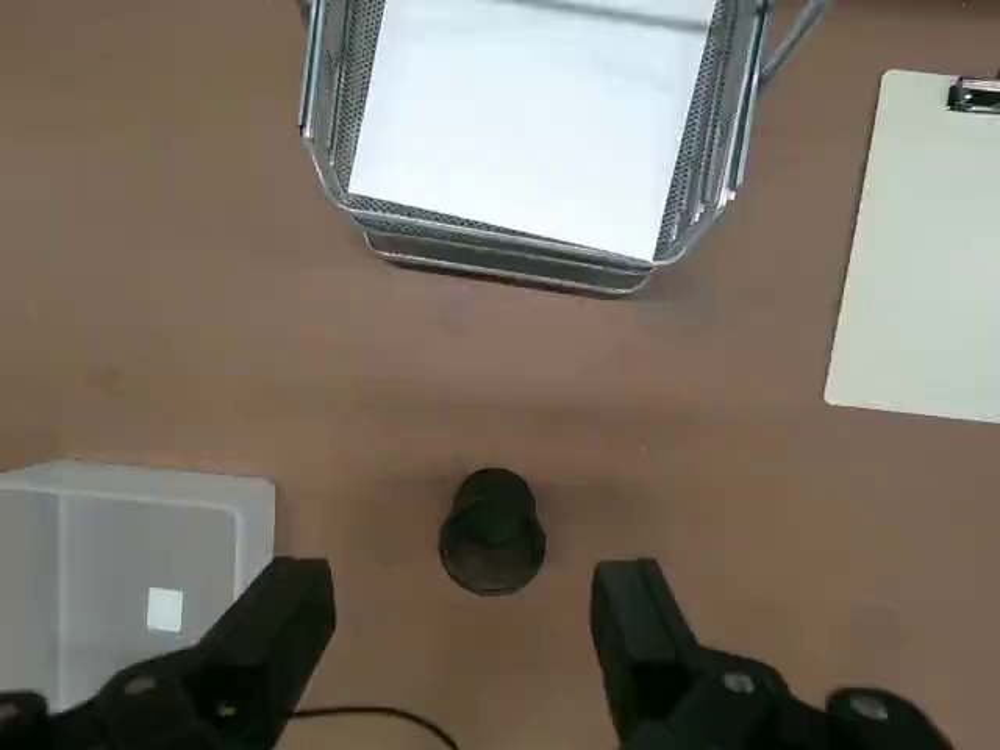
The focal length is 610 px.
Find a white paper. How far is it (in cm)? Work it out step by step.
Position in the image: (525, 116)
Edge pixels: (375, 61), (682, 130)
Apparent size = sqrt((682 - 375)^2 + (130 - 61)^2) = 315 px
True size: about 20.9 cm
Depth = focal length * true size / apparent size = 610 * 20.9 / 315 = 40.5 cm
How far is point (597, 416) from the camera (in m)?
0.589
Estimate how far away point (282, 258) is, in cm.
57.1
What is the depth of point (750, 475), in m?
0.596
